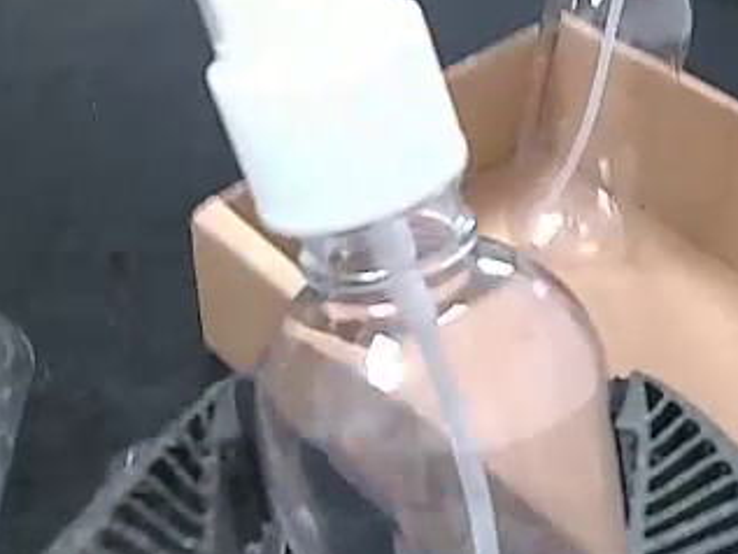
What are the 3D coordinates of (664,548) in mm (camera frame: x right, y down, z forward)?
(28, 25, 97)

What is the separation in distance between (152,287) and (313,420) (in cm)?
21.0

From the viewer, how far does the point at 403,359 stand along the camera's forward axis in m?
0.11

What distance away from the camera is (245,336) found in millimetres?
275

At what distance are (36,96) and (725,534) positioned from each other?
319mm

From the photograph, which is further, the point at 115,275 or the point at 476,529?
the point at 115,275

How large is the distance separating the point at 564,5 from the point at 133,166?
147 mm

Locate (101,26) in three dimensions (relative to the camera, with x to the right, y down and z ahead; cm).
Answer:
(-9.8, -9.2, 39.7)

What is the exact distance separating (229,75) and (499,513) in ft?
0.17

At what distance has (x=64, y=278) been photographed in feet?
1.03

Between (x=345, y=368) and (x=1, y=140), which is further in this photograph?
(x=1, y=140)

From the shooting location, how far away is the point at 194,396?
0.943ft

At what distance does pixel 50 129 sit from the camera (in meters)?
0.36

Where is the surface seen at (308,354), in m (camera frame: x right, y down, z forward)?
(-0.006, 0.008, 0.111)

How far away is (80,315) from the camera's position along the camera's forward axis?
0.30m

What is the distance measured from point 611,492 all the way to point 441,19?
327 millimetres

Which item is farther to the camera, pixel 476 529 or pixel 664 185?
pixel 664 185

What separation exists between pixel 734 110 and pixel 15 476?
8.62 inches

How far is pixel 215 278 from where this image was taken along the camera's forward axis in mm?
271

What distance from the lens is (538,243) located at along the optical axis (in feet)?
1.09

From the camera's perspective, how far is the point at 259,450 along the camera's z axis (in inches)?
4.79
